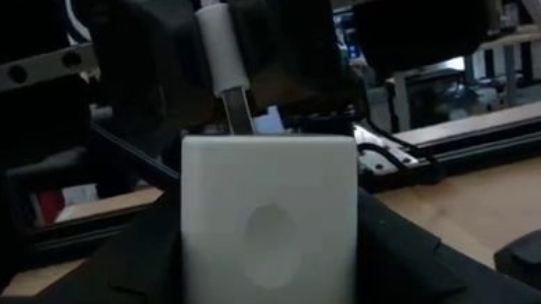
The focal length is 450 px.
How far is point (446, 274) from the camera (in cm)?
6.4
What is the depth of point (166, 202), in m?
0.094
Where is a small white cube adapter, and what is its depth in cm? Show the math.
Pixel: (269, 185)
Endpoints: (183, 248), (354, 248)
Size in the image = 354 − 183 = 171 px
True size ≈ 3.0 cm
Distance = focal length × true size ÷ size in the image = 450 × 3.0 ÷ 171 = 7.9 cm
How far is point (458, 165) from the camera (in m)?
0.478
